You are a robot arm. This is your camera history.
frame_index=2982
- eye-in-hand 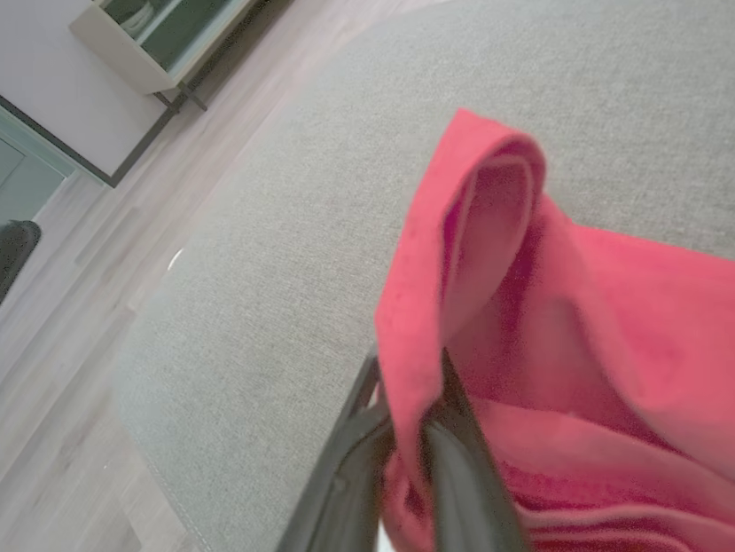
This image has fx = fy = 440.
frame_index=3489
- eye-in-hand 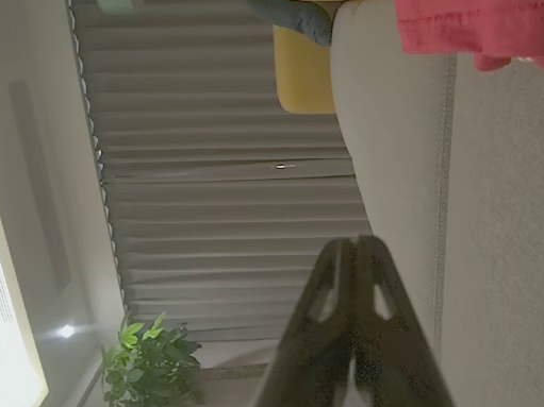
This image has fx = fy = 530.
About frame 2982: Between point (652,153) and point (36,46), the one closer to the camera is point (652,153).
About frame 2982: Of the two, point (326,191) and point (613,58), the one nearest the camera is point (613,58).
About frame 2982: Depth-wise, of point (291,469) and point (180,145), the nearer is point (291,469).
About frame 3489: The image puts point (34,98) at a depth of 396.5 centimeters.
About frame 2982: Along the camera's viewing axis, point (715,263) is 14.3 centimeters out.
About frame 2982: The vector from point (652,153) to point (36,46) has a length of 270.8 centimeters.
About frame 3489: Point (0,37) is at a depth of 356.7 centimeters.
